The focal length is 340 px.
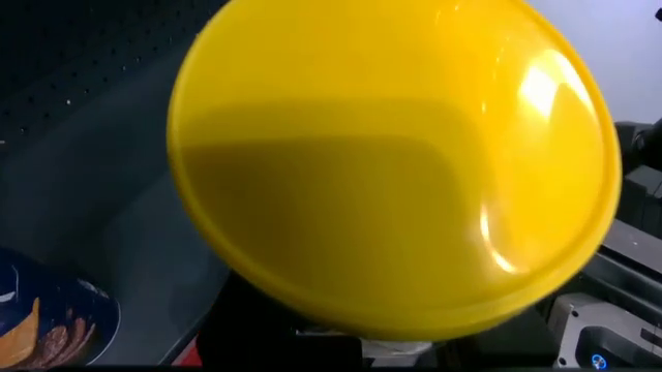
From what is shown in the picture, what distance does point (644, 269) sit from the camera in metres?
0.431

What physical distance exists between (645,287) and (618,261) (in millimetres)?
38

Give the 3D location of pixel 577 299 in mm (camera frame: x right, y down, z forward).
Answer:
(302, 137, 422)

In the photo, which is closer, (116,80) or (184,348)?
(184,348)

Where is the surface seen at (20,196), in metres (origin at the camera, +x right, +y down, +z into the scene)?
(-0.316, 0.008, 0.337)

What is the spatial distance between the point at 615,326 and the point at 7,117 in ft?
2.308

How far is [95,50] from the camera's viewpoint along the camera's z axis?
1.252 feet

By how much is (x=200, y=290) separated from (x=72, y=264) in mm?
122

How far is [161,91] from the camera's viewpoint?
42.1cm

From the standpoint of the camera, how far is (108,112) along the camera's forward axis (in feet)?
1.314

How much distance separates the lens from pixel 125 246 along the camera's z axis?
315mm

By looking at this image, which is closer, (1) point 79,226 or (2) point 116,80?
(1) point 79,226

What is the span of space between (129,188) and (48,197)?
3.09 inches

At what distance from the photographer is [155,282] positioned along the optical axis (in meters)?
0.297

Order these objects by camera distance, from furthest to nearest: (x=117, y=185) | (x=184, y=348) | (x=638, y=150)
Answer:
1. (x=638, y=150)
2. (x=117, y=185)
3. (x=184, y=348)

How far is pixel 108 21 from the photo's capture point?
378 millimetres

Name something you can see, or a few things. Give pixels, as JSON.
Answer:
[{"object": "yellow lid", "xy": [393, 169]}]

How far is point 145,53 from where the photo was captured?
0.431m
